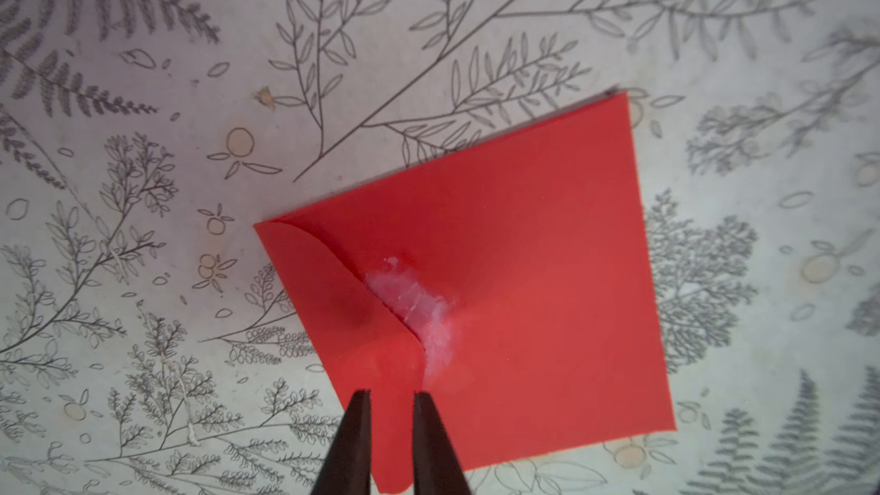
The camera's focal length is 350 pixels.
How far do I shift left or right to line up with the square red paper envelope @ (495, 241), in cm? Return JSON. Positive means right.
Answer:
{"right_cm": 2.7}
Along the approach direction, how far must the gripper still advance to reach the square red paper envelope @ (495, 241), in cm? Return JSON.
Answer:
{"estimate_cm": 2.5}
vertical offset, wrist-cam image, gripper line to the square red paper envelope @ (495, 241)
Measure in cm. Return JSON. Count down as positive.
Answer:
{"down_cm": -3.3}
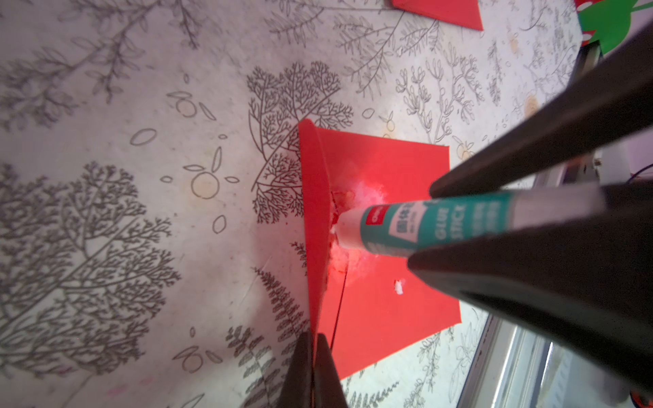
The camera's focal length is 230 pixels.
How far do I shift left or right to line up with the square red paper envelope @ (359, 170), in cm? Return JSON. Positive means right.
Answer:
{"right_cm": 2.0}
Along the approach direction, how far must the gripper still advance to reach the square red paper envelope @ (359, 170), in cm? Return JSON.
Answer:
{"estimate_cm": 4.6}
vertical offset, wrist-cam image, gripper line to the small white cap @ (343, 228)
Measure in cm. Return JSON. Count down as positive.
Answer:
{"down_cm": -3.8}
